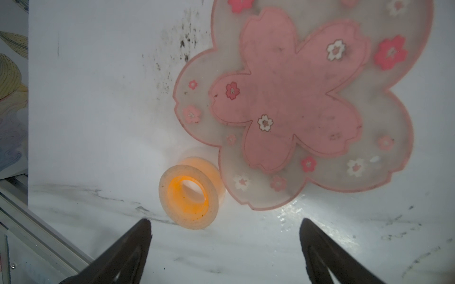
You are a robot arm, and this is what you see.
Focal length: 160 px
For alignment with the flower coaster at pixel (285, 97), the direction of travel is right.
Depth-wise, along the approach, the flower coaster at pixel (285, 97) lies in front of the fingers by 4.5 centimetres.
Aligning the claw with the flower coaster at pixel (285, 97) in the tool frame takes 4.2 centimetres right and 6.3 centimetres up.
